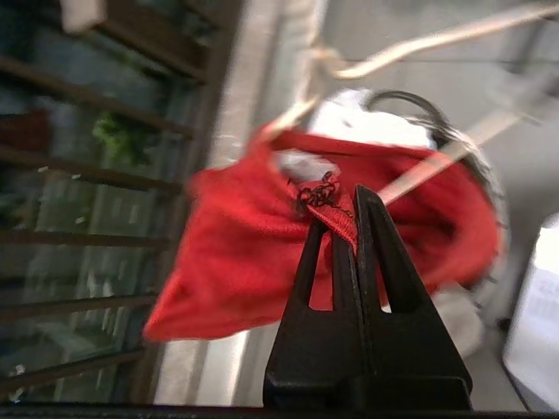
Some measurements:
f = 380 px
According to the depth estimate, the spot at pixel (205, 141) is 0.914 meters from the camera.
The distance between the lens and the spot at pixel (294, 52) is 1.001 meters.
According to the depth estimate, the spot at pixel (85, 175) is 0.754 meters from the camera.
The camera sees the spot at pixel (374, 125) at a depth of 0.602 meters.
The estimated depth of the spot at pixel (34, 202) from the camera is 0.708 meters.
